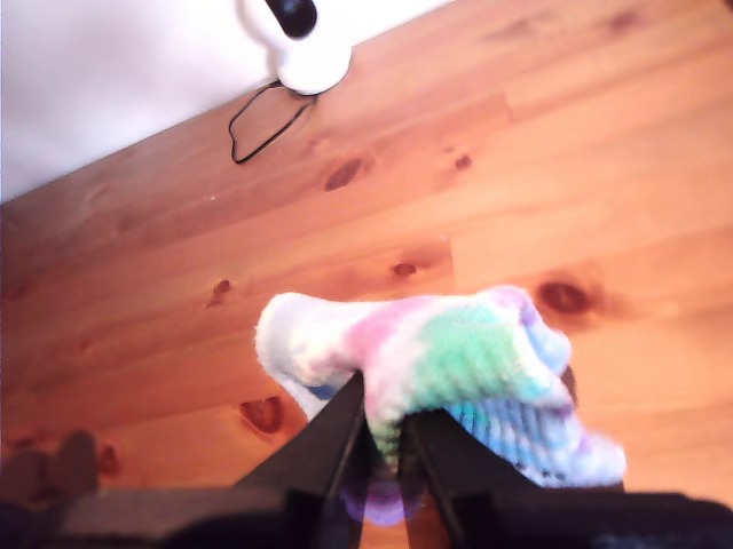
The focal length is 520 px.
[INFO] point [261, 211] distance to camera: 48.5 cm
[INFO] point [190, 53] distance to camera: 61.6 cm
[INFO] point [676, 195] distance to camera: 30.5 cm
[INFO] point [142, 416] distance to camera: 39.0 cm
[INFO] point [112, 188] distance to camera: 66.4 cm
[INFO] point [594, 168] distance to camera: 34.3 cm
[INFO] point [682, 478] depth: 22.3 cm
